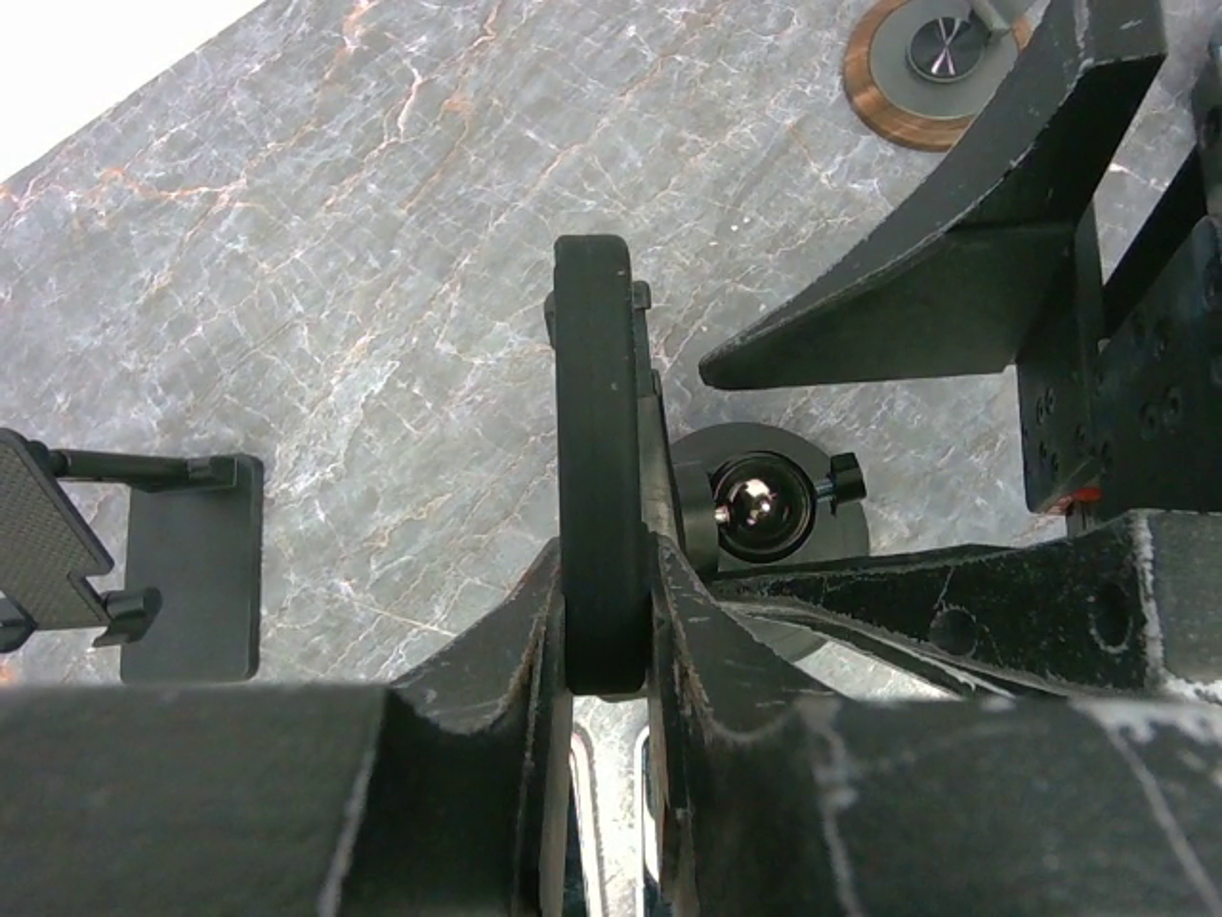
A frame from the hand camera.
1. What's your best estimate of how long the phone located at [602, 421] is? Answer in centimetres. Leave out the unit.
6.9
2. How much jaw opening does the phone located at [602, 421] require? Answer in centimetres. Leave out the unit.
1.2
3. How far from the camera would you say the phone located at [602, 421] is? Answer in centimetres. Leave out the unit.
11.1
